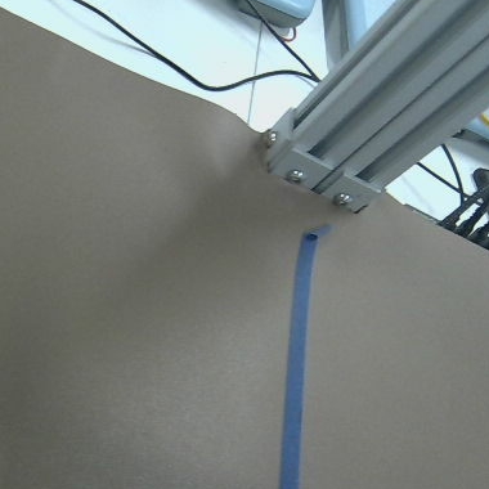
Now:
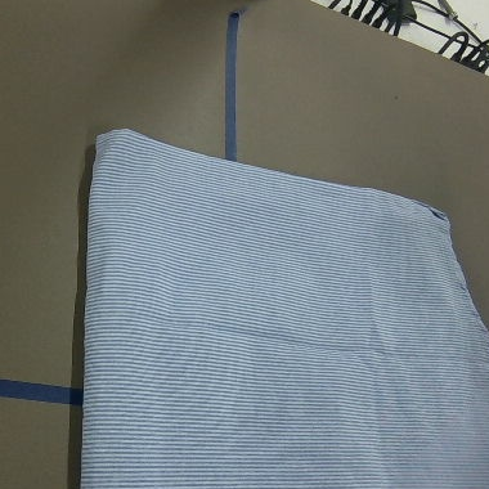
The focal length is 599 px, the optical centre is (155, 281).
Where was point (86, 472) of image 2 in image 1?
out of view
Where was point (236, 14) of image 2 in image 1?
[313, 236]
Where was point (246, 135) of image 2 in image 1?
[320, 458]
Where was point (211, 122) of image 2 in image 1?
[260, 433]
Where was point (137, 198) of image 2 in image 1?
out of view
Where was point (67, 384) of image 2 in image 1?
out of view
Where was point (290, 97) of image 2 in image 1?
[394, 380]
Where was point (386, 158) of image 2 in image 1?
out of view
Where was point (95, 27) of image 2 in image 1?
[77, 250]
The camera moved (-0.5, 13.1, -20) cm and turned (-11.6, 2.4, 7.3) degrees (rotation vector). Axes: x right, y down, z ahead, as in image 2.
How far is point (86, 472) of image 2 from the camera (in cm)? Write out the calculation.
Same point in image 1: out of view, so can't triangulate
Depth: about 34.0 cm
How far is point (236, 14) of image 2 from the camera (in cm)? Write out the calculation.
Same point in image 1: (313, 236)
Lens distortion: small
Corrected for the turn = (313, 236) rotated by (11.6, -2.4, -7.3) degrees = (277, 93)
Disparity in y = 93 - 14 = 79 px
Pixels from centre = 93 - 281 = -188 px
Depth = (focal length * move down - pixels from centre * move ahead) / disparity = (599 * 13.1 - (-188) * (-20)) / 79 = (7846.9 - 3760) / 79 = 4086.9 / 79 = 51.7 cm
